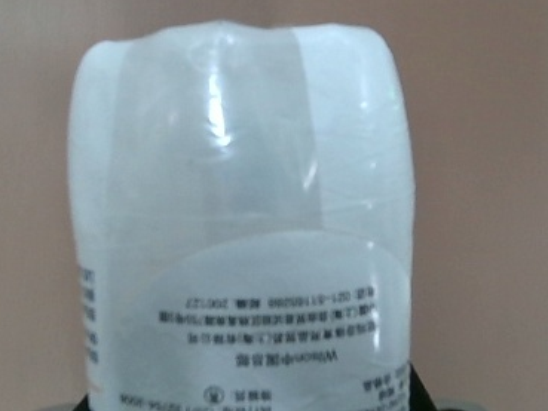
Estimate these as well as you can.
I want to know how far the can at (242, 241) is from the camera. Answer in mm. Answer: The camera is 100 mm from the can at (242, 241).
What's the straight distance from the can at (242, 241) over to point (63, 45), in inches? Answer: About 7.9 in, straight-line.
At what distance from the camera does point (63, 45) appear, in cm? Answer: It's about 26.0 cm away.
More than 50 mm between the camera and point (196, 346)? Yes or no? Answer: yes
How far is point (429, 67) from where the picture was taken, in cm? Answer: The camera is 30.9 cm from point (429, 67).
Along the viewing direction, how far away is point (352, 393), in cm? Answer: That's 10.5 cm.
